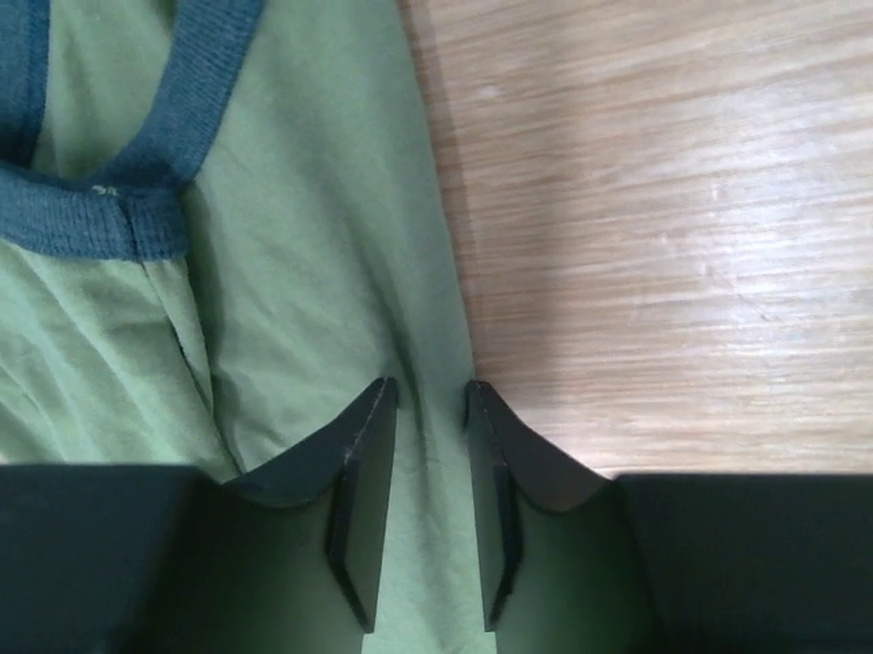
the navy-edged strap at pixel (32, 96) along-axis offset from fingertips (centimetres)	5.3
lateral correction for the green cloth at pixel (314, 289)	left
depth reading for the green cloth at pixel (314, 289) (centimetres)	14.5
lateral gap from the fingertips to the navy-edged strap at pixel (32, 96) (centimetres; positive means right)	-10.4
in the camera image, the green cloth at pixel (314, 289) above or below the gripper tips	above
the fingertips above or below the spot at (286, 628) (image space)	above
